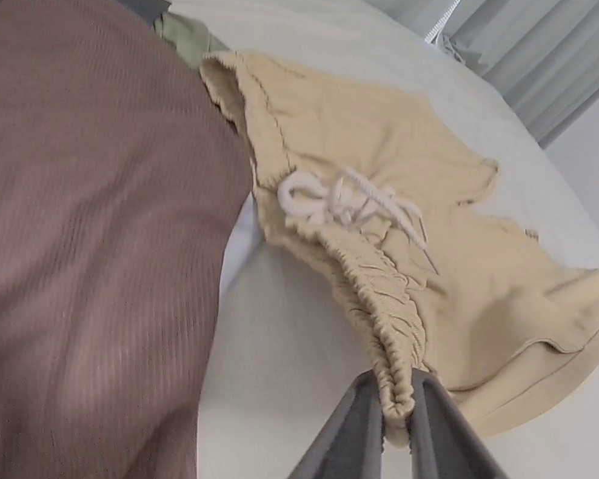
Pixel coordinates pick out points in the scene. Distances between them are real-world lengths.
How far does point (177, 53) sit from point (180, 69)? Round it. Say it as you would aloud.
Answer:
Three centimetres.
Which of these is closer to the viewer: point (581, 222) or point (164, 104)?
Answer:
Point (164, 104).
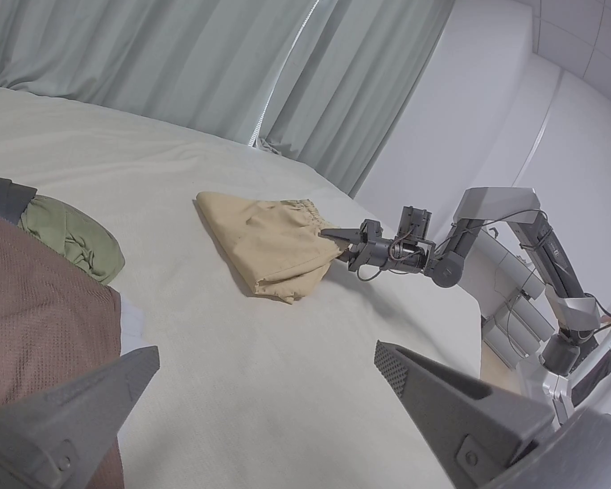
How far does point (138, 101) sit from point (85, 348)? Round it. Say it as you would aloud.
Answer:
One hundred fifteen centimetres.
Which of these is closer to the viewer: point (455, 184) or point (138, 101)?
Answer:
Point (138, 101).
